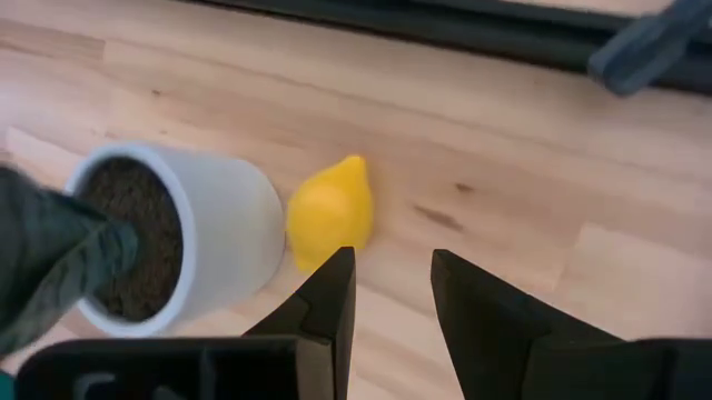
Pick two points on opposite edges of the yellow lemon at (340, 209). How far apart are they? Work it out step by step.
Real span ≈ 5.0 cm
Endpoints: (287, 235), (372, 194)
Span in pixels = √((372 − 287)² + (235 − 194)²) = 94 px
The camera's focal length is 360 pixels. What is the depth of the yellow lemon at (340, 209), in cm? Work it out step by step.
Depth = focal length × real span / span in pixels = 360 × 5.0 / 94 = 19.1 cm
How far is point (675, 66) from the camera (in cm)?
13.7
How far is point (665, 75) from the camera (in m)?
0.141
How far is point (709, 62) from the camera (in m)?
0.136
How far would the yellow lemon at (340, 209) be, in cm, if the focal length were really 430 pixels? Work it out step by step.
Depth = focal length × real span / span in pixels = 430 × 5.0 / 94 = 22.9 cm
